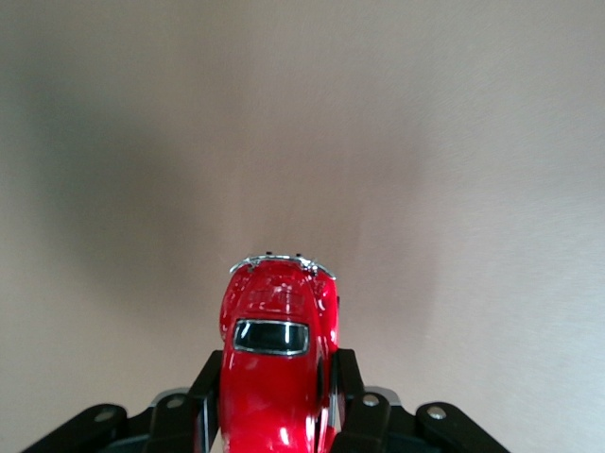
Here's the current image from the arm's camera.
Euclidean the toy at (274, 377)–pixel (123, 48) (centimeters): 18.4
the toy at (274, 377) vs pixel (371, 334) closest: toy at (274, 377)
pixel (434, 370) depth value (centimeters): 20.2
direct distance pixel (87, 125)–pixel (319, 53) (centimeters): 13.7
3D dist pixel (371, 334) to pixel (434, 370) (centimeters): 3.9
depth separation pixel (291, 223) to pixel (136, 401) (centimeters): 4.5
